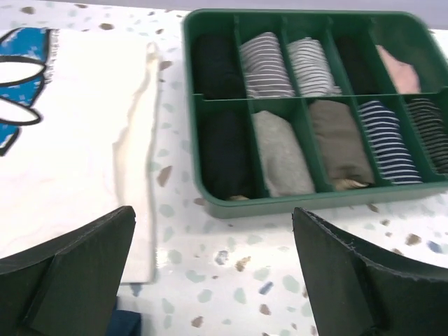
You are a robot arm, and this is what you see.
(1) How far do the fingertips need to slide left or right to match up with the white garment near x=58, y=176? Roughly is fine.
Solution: 17 cm to the left
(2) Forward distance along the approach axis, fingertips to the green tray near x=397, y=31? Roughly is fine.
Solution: 28 cm
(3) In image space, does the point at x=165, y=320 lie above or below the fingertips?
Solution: below
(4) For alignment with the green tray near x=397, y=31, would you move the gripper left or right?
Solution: right
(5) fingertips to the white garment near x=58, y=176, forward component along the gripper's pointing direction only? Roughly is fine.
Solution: 11 cm
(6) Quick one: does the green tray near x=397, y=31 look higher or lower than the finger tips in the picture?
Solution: higher
